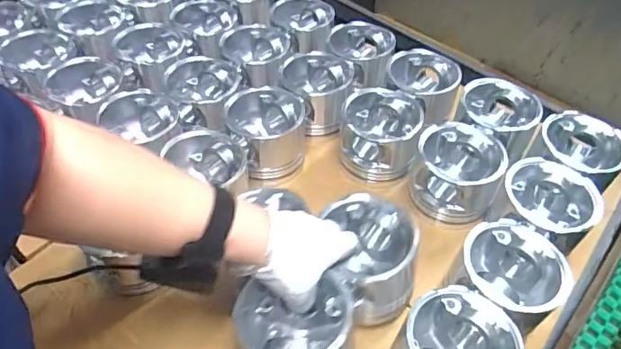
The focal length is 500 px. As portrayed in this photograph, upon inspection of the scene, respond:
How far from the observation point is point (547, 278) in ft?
1.876

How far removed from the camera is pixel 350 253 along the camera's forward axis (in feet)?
1.696

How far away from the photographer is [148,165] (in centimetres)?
39.1

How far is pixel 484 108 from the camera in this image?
0.776m

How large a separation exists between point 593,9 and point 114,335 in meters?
1.557

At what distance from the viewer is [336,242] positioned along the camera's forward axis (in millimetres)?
519

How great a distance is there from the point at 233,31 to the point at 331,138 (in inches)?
9.39

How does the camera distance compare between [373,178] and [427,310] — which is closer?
[427,310]

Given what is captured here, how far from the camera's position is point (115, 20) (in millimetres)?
869

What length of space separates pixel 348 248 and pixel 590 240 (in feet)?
1.170

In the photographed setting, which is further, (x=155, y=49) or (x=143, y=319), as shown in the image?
(x=155, y=49)

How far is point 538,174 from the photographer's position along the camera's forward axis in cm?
66.0

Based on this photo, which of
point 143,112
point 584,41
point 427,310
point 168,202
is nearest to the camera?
point 168,202

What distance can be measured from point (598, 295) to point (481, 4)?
134.1 centimetres

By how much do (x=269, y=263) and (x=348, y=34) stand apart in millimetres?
540

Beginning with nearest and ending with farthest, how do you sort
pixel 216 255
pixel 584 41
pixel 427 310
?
pixel 216 255 → pixel 427 310 → pixel 584 41

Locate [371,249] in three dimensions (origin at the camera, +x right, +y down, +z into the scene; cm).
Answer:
(7.1, 8.7, 58.6)

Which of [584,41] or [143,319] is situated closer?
[143,319]

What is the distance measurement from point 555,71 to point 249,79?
1304mm

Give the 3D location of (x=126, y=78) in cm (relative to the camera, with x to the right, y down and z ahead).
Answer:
(-29.3, -15.3, 80.3)

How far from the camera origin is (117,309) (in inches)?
23.60

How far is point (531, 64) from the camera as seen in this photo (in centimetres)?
173.3

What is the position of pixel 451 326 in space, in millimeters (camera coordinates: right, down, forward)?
(150, 162, 538)
